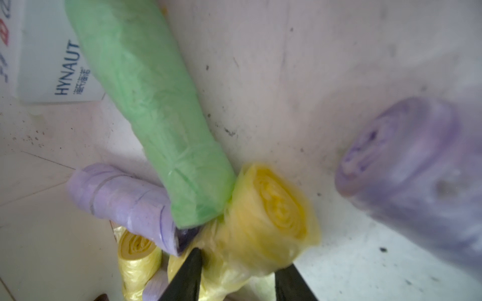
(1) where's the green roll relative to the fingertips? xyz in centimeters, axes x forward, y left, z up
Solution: (-1.9, 3.7, 6.7)
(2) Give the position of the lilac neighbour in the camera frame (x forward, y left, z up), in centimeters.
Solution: (12.4, 8.4, -2.6)
